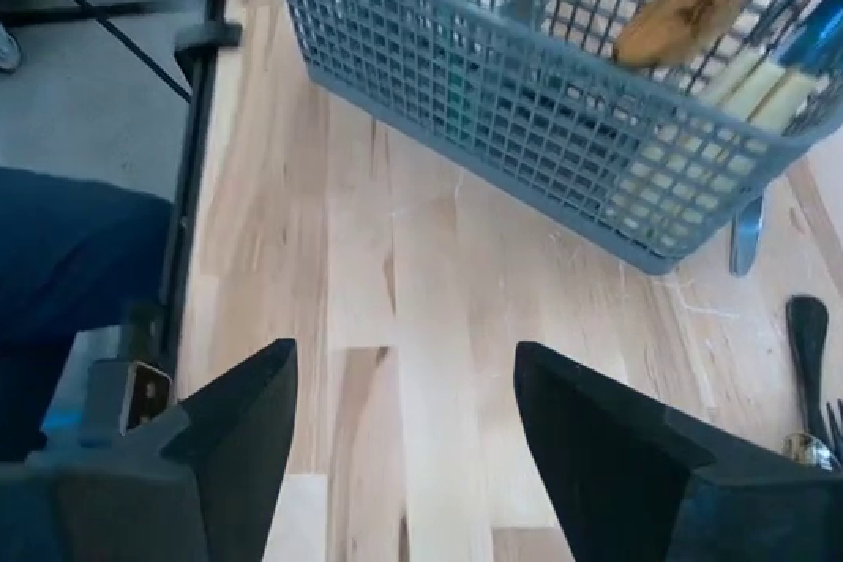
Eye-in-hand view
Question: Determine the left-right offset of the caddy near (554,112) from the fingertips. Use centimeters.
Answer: It comes to 8.9 centimeters to the right.

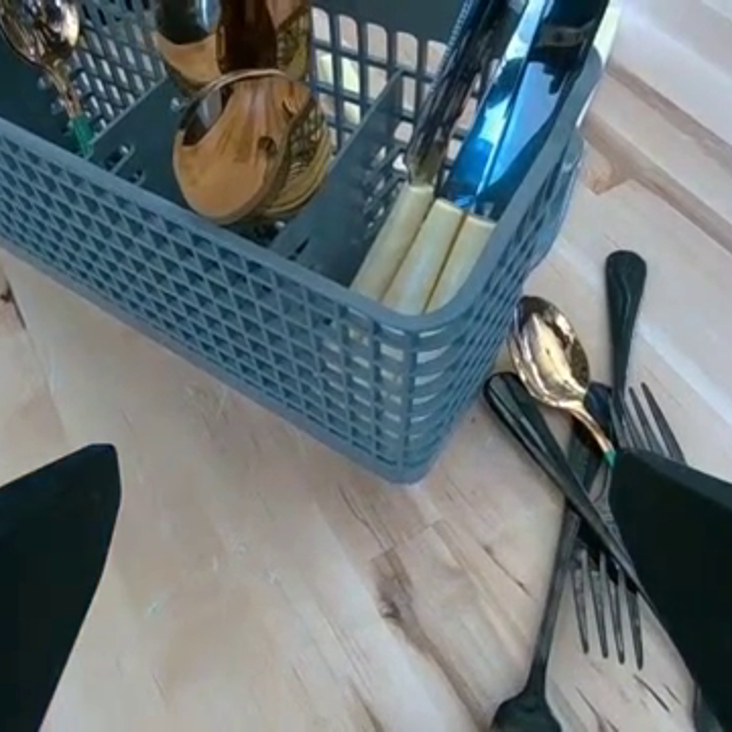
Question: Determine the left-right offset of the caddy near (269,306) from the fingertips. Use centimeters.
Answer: It comes to 2.3 centimeters to the left.

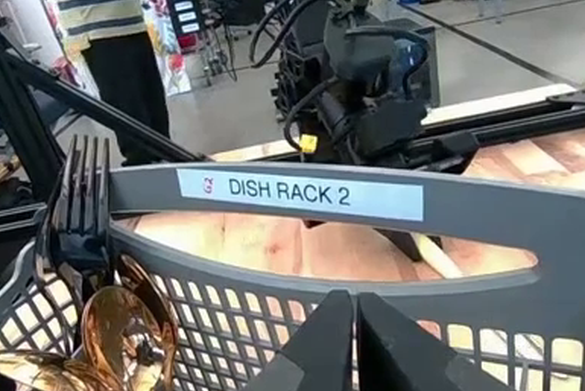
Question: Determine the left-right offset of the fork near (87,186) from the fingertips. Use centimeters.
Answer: It comes to 10.9 centimeters to the left.

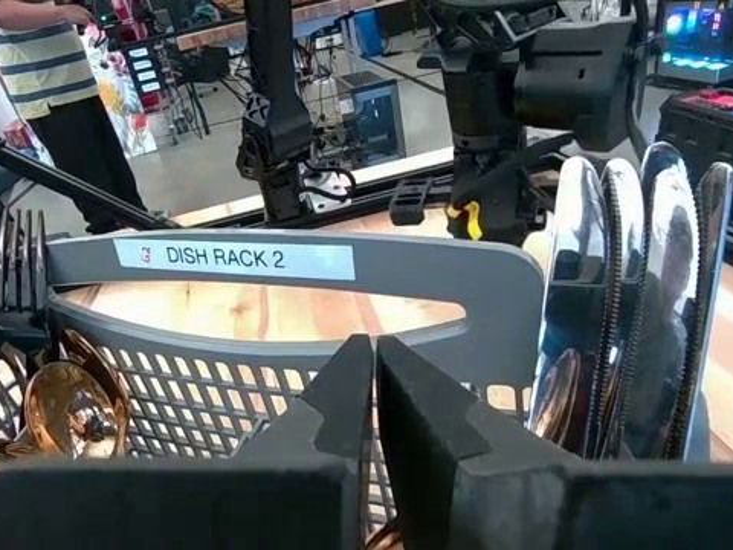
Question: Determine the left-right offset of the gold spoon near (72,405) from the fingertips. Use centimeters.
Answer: It comes to 12.5 centimeters to the left.

